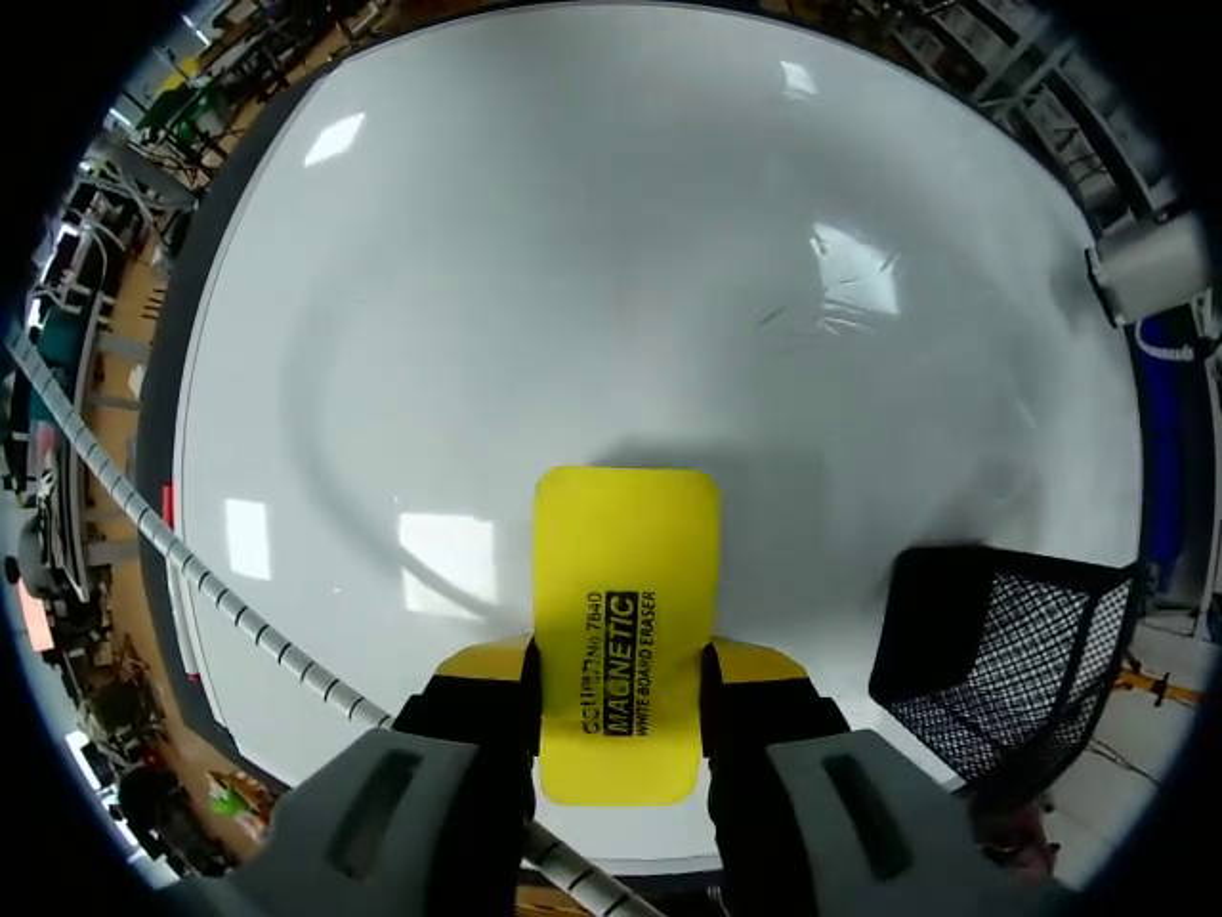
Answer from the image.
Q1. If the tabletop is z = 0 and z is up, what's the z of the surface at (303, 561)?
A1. roughly 0 mm

